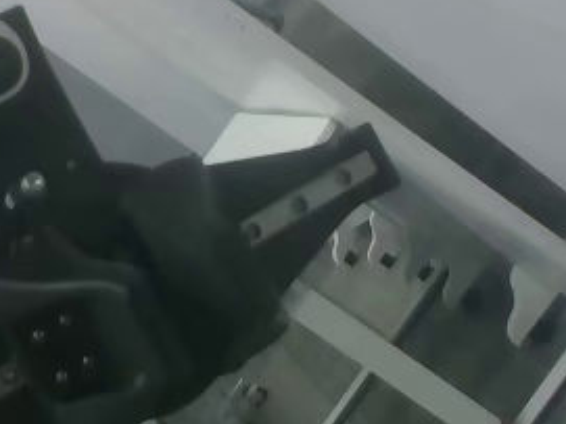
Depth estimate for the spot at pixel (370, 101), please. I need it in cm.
271 cm
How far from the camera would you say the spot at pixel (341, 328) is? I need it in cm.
289 cm
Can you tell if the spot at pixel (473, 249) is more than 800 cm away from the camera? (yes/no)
No
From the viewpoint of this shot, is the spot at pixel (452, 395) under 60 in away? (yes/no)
No
